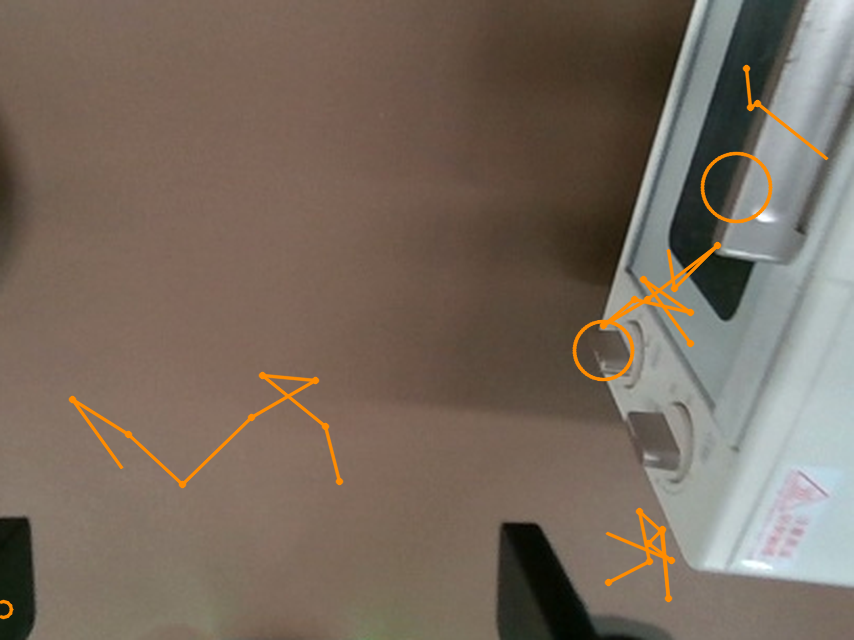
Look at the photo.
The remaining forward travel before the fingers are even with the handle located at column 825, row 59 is 12.1cm.
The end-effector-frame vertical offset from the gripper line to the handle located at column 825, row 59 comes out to 10.0cm up.
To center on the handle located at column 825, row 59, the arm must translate right.
